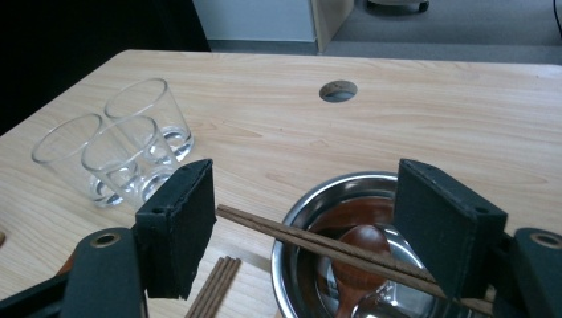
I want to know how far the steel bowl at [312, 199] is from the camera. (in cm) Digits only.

21.8

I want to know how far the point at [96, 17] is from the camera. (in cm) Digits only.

124.7

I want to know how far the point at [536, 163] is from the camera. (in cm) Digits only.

25.1

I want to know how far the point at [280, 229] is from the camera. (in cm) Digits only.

19.9

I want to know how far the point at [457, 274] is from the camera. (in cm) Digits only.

6.9

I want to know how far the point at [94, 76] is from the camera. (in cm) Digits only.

60.0

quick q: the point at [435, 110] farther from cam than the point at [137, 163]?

Yes

